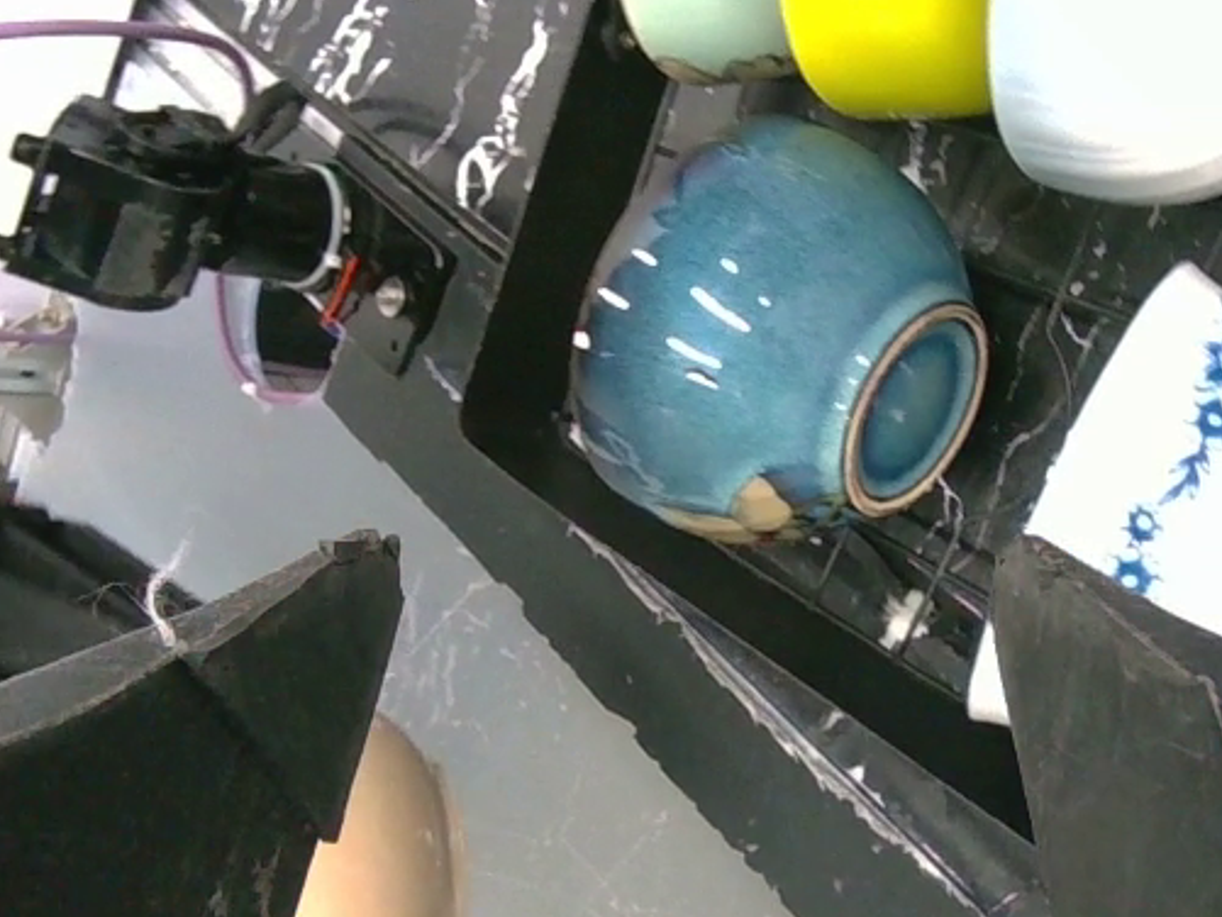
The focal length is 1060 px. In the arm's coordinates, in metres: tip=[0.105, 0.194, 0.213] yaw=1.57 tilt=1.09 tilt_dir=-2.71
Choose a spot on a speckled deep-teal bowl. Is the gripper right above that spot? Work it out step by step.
Speckled deep-teal bowl: pixel (781, 332)
Spot straight below the gripper: (1139, 522)
Gap right in the image ≈ -0.046 m
Gap up in the image ≈ 0.046 m
Image right, in the arm's axes = (cos(yaw), sin(yaw)) = (cos(1.57), sin(1.57)) = (0.001, 1.000)
Image up, in the arm's axes = (-sin(yaw), cos(yaw)) = (-1.000, 0.001)
Move = gap right · image right + gap up · image up = -0.046 · (0.001, 1.000) + 0.046 · (-1.000, 0.001) = (-0.046, -0.046) m
New position = tip + move = (0.105, 0.194) + (-0.046, -0.046) = (0.059, 0.148) m
Distance to move = √((-0.046)² + (-0.046)²) = 0.065 m
Lined up (within 0.02 m)? 0.065 ≥ 0.02, so no
